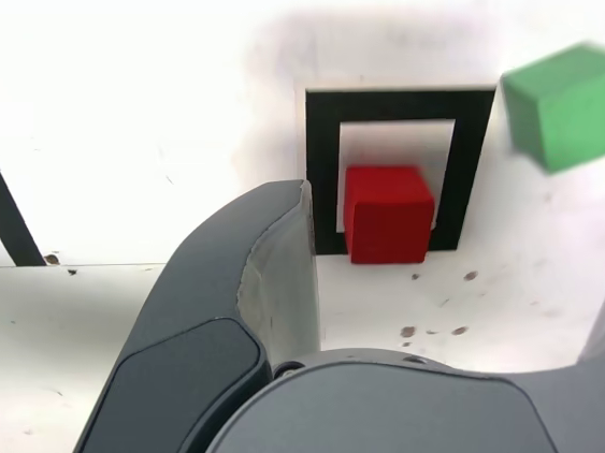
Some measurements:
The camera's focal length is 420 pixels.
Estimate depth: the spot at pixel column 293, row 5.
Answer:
7.4 inches from the camera.
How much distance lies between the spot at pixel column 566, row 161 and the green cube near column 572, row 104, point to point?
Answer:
Straight line: 1.1 inches.
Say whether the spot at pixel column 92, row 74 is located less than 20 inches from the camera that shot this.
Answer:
Yes
